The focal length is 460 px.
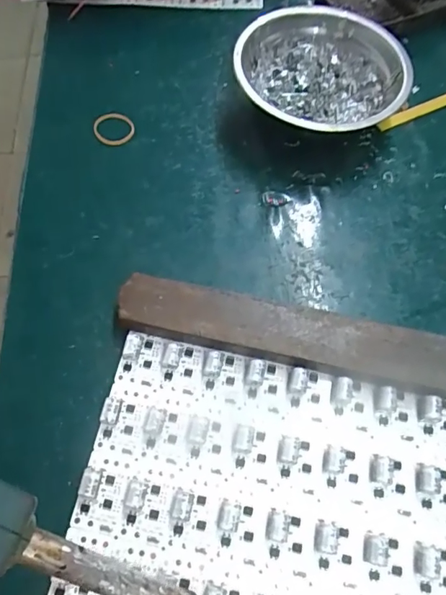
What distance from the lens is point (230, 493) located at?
0.248 m

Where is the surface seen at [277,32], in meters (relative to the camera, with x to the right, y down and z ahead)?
(0.042, -0.204, 0.367)

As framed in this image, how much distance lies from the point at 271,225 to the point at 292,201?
25 millimetres

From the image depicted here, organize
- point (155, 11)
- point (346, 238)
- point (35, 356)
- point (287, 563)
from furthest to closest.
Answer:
point (155, 11), point (346, 238), point (35, 356), point (287, 563)

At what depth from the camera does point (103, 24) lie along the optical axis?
42.2 centimetres

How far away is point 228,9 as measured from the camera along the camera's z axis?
0.424m

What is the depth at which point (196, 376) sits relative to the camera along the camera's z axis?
0.275 meters

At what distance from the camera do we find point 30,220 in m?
0.324

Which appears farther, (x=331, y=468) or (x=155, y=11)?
(x=155, y=11)

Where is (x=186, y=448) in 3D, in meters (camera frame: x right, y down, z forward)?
(-0.020, 0.085, 0.256)

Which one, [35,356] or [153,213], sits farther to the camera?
[153,213]

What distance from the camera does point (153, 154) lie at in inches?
13.91

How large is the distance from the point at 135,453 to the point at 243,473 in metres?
0.061

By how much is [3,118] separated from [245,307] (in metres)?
1.290

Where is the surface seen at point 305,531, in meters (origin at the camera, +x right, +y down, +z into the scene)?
(0.043, 0.123, 0.240)

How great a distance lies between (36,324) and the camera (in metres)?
0.289

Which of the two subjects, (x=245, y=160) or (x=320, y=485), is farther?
(x=245, y=160)

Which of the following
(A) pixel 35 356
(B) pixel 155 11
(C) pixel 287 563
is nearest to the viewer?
(C) pixel 287 563

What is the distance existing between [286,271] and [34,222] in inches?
7.01

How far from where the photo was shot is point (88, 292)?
302mm

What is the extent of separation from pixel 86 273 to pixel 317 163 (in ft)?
0.607

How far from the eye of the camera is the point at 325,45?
1.231 ft

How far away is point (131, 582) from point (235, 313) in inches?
5.89
